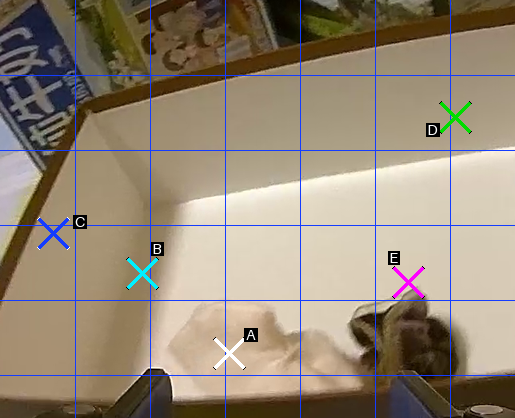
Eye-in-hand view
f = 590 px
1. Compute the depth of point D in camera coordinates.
40.7 cm
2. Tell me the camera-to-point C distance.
37.9 cm
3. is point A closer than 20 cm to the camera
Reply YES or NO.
NO
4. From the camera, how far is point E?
37.4 cm
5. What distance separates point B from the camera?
45.7 cm
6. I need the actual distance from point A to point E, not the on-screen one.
13.5 cm
